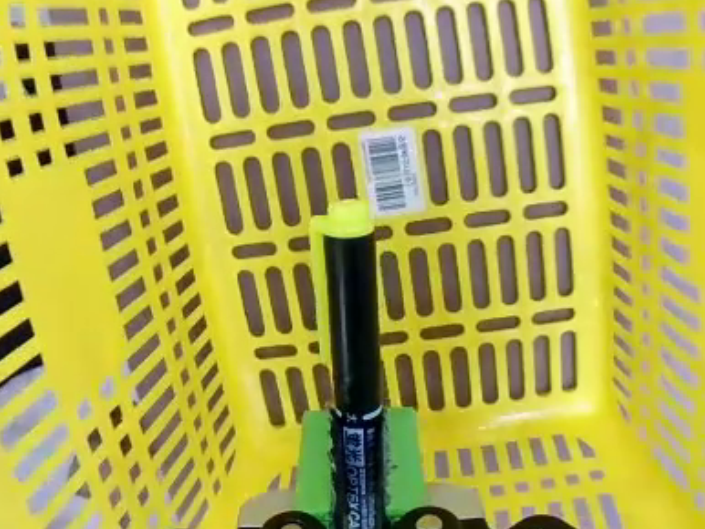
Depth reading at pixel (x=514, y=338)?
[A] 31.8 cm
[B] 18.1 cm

[A] 31.8 cm

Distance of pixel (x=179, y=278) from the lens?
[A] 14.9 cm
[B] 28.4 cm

[B] 28.4 cm

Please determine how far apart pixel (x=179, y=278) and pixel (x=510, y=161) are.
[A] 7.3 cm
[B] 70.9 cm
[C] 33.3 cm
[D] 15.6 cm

[D] 15.6 cm

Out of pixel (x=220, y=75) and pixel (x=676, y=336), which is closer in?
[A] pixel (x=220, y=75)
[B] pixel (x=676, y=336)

[B] pixel (x=676, y=336)

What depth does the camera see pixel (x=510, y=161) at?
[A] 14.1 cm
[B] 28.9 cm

[B] 28.9 cm

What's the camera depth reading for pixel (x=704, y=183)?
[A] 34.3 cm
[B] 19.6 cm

[B] 19.6 cm

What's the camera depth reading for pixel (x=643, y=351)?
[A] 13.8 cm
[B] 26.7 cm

[B] 26.7 cm

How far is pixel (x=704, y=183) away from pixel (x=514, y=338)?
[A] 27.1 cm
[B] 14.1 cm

[B] 14.1 cm

